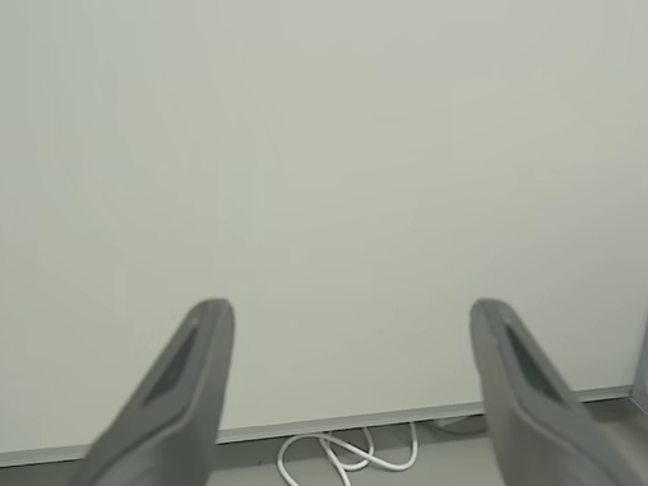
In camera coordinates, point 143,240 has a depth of 0.70 m.
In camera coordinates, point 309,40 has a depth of 0.64 m.
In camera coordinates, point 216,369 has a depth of 0.10 m.
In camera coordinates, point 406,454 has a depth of 0.86 m.
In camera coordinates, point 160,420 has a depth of 0.08 m.
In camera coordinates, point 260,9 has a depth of 0.63 m.
